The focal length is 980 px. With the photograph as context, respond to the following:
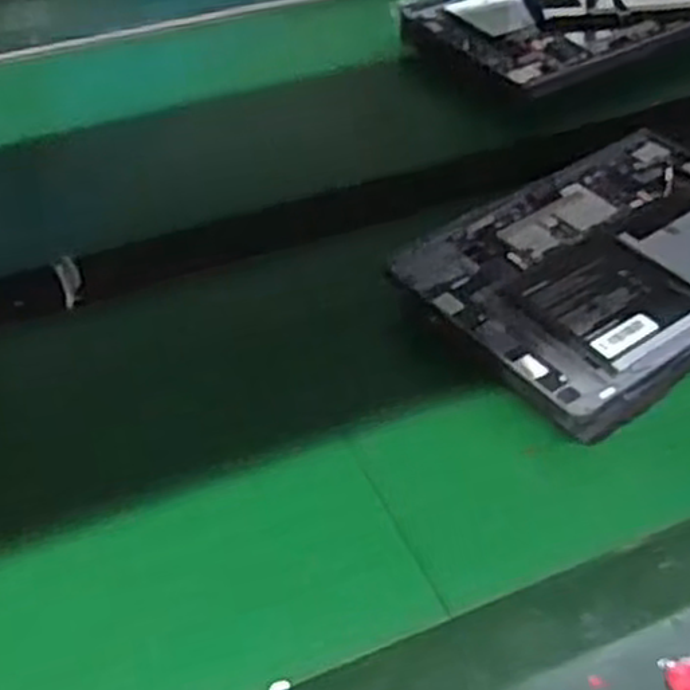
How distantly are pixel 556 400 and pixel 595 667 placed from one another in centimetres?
14.9

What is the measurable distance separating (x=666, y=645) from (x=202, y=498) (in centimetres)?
24.2

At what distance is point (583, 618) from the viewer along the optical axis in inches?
17.40

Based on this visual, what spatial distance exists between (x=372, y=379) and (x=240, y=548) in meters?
0.131

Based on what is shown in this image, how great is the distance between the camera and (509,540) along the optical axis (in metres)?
0.486

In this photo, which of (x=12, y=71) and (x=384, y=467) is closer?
(x=384, y=467)

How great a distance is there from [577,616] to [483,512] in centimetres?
7.5

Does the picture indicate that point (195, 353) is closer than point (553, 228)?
Yes

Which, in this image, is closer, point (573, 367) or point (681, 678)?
point (681, 678)

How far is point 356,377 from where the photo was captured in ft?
1.842

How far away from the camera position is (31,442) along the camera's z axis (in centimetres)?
53.7

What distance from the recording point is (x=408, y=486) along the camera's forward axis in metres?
0.509

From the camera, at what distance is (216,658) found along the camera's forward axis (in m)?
0.440

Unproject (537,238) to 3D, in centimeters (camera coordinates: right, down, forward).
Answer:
(12.3, -6.8, 62.2)

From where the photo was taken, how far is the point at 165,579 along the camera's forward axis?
0.473 meters

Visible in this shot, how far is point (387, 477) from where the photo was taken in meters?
0.514

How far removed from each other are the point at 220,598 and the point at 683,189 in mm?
419

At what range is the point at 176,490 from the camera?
1.702ft

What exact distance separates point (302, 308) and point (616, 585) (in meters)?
0.244

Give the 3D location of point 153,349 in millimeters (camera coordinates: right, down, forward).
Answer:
(-111, 3, 574)

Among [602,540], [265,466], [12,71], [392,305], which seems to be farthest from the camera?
[12,71]

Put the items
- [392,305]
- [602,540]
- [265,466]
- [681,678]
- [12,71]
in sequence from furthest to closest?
1. [12,71]
2. [392,305]
3. [265,466]
4. [602,540]
5. [681,678]

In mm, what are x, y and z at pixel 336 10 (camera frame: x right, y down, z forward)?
(-7, -297, 885)
